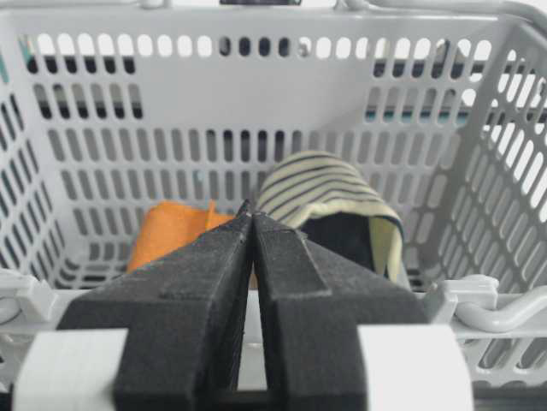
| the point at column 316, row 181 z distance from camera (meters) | 0.457 |
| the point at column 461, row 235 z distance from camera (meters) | 0.512 |
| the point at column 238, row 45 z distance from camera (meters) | 0.452 |
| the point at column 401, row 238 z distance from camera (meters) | 0.410 |
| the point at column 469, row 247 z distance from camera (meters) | 0.495 |
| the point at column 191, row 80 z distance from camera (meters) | 0.475 |
